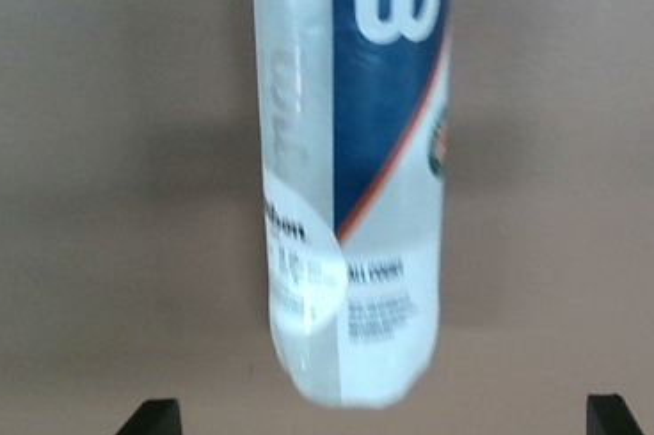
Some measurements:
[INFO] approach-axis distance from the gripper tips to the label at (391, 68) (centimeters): 8
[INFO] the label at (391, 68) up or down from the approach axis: up
